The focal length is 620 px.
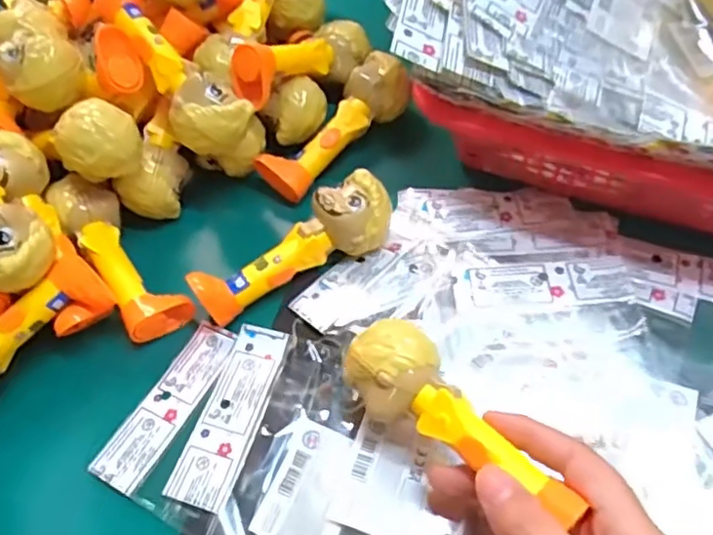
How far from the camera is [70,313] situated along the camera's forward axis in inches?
13.50

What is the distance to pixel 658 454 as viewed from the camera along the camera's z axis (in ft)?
0.99

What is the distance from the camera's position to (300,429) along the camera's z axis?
32.3 centimetres

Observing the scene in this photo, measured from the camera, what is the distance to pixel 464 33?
13.05 inches

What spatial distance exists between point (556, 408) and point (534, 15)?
21.3 cm

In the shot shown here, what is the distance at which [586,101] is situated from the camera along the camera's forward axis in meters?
0.34

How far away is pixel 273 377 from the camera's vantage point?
338 millimetres

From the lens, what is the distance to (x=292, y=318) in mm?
360

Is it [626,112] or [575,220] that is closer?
[626,112]

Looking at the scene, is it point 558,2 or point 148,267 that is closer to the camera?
point 558,2

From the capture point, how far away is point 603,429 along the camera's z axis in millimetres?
310

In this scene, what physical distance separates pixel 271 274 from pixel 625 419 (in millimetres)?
200

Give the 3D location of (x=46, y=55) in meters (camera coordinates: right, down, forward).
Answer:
(-0.177, -0.121, 0.353)

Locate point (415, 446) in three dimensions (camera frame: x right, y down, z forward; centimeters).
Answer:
(2.9, 8.9, 31.0)

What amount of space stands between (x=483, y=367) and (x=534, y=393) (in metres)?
0.03

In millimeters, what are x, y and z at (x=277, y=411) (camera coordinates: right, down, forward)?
(-42, 76, 327)

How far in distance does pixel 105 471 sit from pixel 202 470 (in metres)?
0.05

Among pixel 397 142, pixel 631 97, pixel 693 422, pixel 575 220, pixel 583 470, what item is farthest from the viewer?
pixel 397 142

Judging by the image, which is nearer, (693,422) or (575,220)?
(693,422)

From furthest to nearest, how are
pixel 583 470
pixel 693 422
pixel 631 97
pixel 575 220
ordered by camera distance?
pixel 575 220
pixel 631 97
pixel 693 422
pixel 583 470

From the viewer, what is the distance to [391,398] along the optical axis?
0.919 ft

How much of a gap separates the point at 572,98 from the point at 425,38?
0.277ft

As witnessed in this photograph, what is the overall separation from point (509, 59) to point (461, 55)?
26mm
